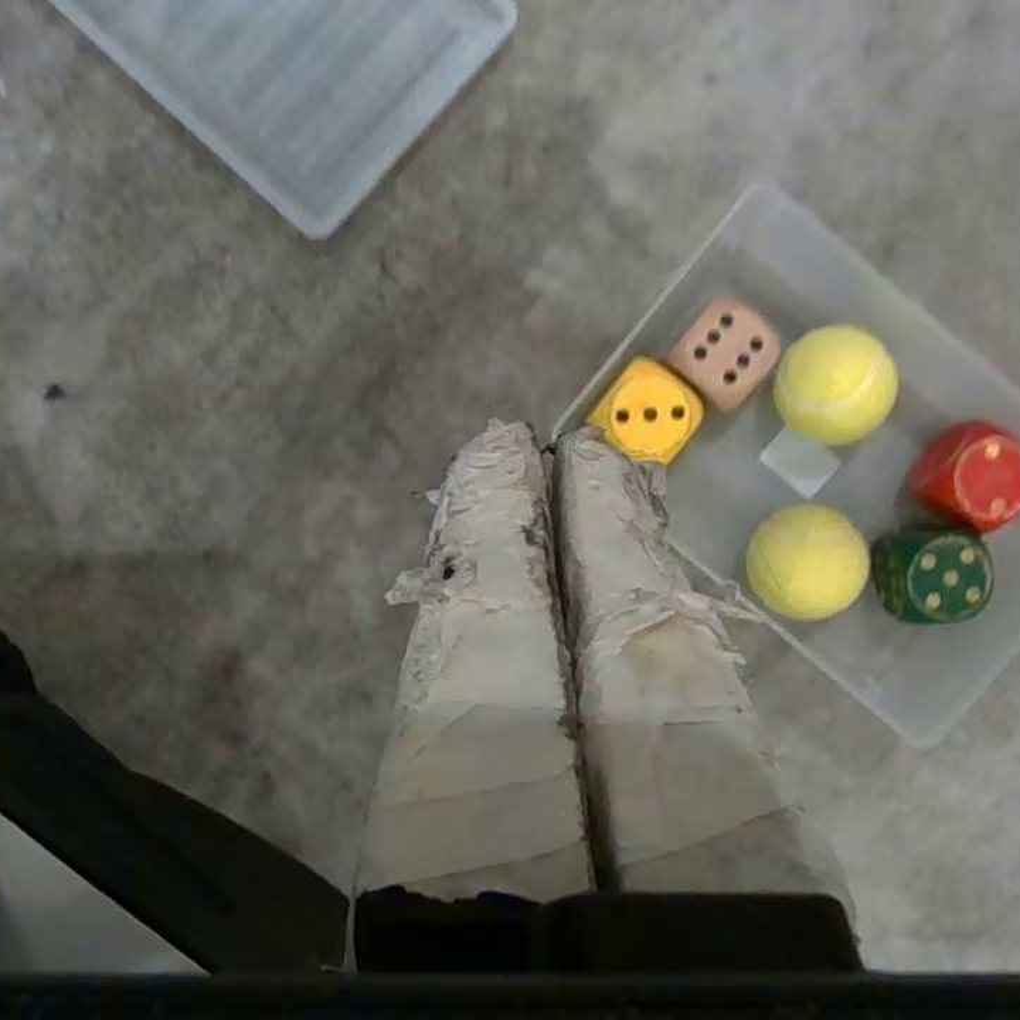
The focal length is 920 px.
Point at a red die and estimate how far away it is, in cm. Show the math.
Location: (976, 476)
Edge pixels: (955, 516), (1001, 429)
Span in the image = √((1001 - 955)² + (516 - 429)²) = 98 px
Actual span ≈ 5.2 cm
Depth = focal length · actual span / span in the image = 920 · 5.2 / 98 = 48.8 cm
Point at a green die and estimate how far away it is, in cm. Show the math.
Location: (932, 564)
Edge pixels: (932, 531), (932, 622)
Span in the image = 622 - 531 = 91 px
Actual span ≈ 4.9 cm
Depth = focal length · actual span / span in the image = 920 · 4.9 / 91 = 49.5 cm
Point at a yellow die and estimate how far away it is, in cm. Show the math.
Location: (649, 408)
Edge pixels: (612, 386), (686, 443)
Span in the image = √((686 - 612)² + (443 - 386)²) = 93 px
Actual span ≈ 5.0 cm
Depth = focal length · actual span / span in the image = 920 · 5.0 / 93 = 49.5 cm
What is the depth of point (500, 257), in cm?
54.5
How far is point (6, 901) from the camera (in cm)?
33.4
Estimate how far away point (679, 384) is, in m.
0.49
